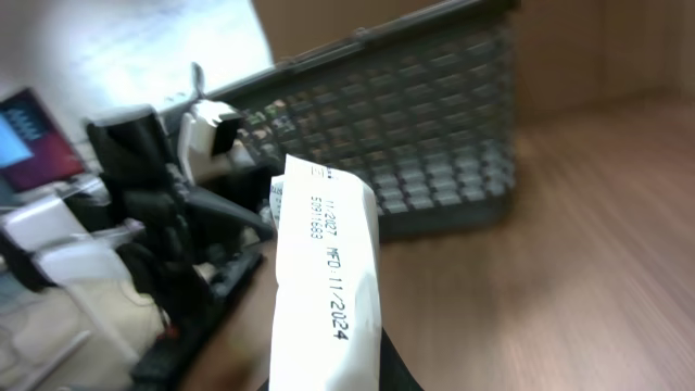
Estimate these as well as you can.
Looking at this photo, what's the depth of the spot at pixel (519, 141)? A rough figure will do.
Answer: 67 centimetres
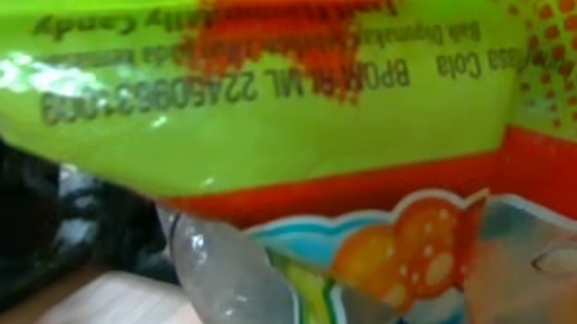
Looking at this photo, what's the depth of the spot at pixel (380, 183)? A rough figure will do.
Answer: 6 centimetres
